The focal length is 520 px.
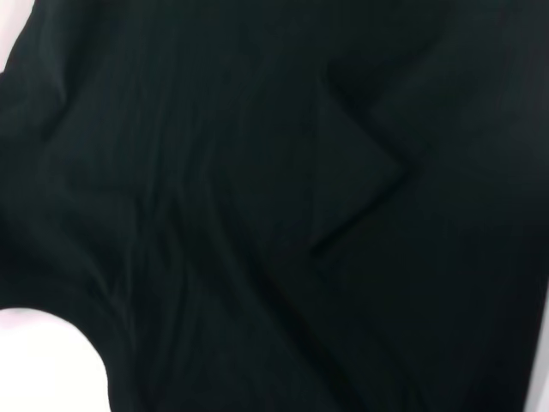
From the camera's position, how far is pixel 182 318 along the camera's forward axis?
0.306 meters

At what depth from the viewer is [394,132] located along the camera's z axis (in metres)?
0.245

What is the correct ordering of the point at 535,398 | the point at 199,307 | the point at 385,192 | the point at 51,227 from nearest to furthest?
the point at 535,398, the point at 385,192, the point at 199,307, the point at 51,227

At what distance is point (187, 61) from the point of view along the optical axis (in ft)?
1.105

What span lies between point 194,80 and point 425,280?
0.191 m

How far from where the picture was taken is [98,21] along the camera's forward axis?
1.338 feet

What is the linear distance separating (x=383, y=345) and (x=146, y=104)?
22.4 centimetres

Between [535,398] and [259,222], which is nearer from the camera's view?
[535,398]

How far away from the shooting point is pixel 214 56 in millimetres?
323

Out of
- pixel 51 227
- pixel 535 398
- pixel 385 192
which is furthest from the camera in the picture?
pixel 51 227

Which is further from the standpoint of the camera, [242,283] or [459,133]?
[242,283]

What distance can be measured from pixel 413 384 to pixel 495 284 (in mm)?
55

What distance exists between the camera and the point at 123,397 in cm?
32.2

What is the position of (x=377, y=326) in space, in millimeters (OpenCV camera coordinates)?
(45, 54, 238)

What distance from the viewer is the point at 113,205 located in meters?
0.356

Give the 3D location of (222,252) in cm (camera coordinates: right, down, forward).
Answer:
(-3.2, 2.6, 29.4)

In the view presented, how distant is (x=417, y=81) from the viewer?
0.801ft

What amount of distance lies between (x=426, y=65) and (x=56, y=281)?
0.294 meters

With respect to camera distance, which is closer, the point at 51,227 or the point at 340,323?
the point at 340,323

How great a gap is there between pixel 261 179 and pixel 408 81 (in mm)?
92

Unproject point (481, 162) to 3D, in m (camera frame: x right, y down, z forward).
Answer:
(0.086, -0.019, 0.222)

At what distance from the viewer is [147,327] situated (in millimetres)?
321

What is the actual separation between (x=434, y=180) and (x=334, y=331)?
85mm
